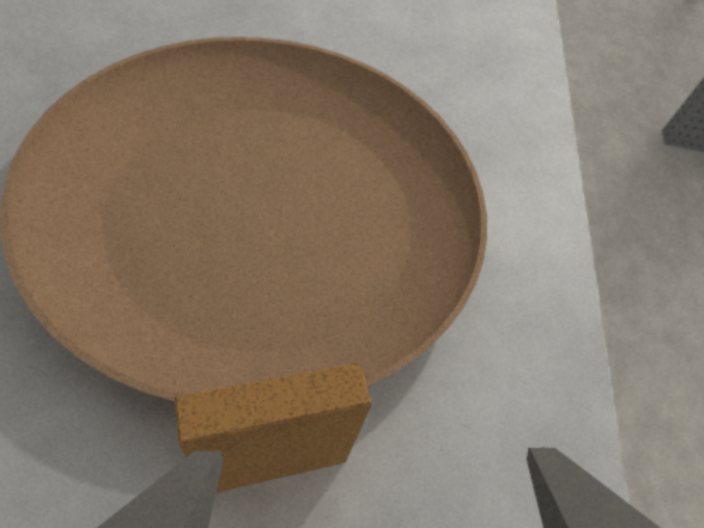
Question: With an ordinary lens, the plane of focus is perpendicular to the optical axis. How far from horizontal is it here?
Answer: About 34°.

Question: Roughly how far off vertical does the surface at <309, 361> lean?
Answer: About 66°.

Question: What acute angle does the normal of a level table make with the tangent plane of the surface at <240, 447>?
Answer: About 0°.

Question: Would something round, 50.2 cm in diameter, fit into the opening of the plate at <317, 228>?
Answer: No.

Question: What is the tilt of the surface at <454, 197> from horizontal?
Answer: About 36°.

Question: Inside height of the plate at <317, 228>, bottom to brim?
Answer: About 2.4 cm.

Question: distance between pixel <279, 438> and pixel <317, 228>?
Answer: About 14.6 cm.

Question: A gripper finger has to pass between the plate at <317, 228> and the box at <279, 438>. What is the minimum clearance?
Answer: About 0.6 cm.

